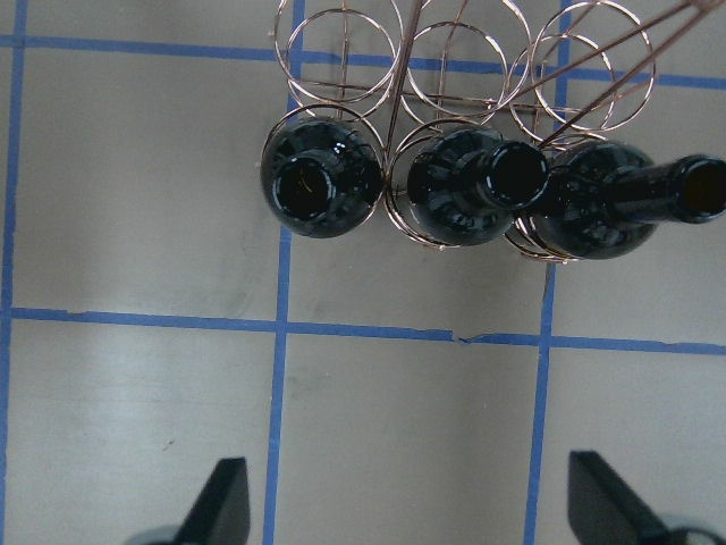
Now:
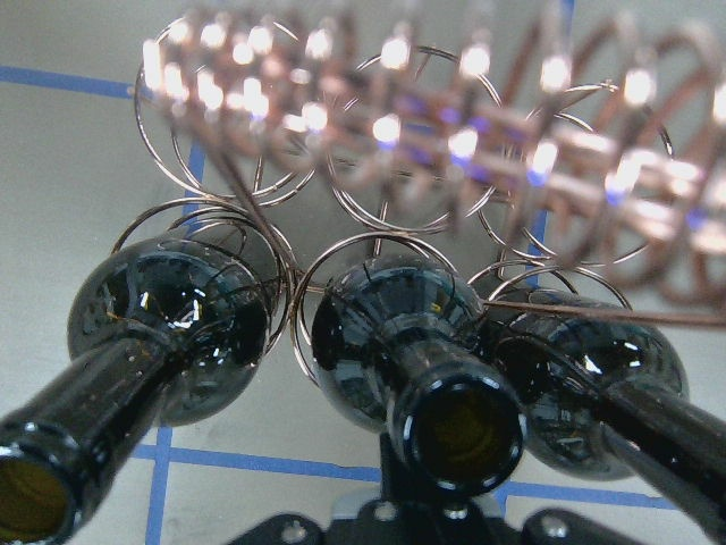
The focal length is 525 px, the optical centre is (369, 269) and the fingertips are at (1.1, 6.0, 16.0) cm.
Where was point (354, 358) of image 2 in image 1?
[442, 187]
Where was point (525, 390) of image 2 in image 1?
[558, 205]
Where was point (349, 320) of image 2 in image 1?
[432, 171]
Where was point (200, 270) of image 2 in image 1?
[338, 131]
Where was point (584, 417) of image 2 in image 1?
[594, 206]
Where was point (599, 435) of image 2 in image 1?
[606, 215]
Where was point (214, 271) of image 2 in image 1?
[348, 132]
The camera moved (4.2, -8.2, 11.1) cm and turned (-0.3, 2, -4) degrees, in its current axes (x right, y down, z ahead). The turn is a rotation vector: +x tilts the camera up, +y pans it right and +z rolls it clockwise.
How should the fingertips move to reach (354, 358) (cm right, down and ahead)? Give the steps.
Same point in image 1: (442, 187)
Lens distortion: small
Without the rotation = (442, 187) rotated by (0.3, -2, 4) degrees = (429, 189)
Disparity in y = 189 - 358 = -169 px
Pixels from centre = 189 - 269 = -80 px
Depth = (focal length * move down - pixels from centre * move ahead) / disparity = (525 * (-8.2) - (-80) * 11.1) / (-169) = (-4305 - (-888)) / (-169) = -3417 / (-169) = 20.2 cm
Right of the camera = (x - centre x) * depth / focal length = (354 - 369) * 20.2 / 525 = -0.6 cm
Down from the camera = (y - centre y) * depth / focal length = (358 - 269) * 20.2 / 525 = 3.4 cm
From the fingertips = (right, down, depth) - fingertips = (-0.6, 3.4, 20.2) - (1.1, 6.0, 16.0) = (-1.7, -2.6, 4.2) cm
Between the fingers? no
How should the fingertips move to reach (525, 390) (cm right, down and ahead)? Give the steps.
Same point in image 1: (558, 205)
Lens distortion: small
Without the rotation = (558, 205) rotated by (0.3, -2, 4) degrees = (542, 216)
Disparity in y = 216 - 390 = -174 px
Pixels from centre = 216 - 269 = -53 px
Depth = (focal length * move down - pixels from centre * move ahead) / disparity = (525 * (-8.2) - (-53) * 11.1) / (-174) = (-4305 - (-588.3)) / (-174) = -3716.7 / (-174) = 21.4 cm
Right of the camera = (x - centre x) * depth / focal length = (525 - 369) * 21.4 / 525 = 6.4 cm
Down from the camera = (y - centre y) * depth / focal length = (390 - 269) * 21.4 / 525 = 4.9 cm
From the fingertips = (right, down, depth) - fingertips = (6.4, 4.9, 21.4) - (1.1, 6.0, 16.0) = (5.3, -1.1, 5.4) cm
Between the fingers? no
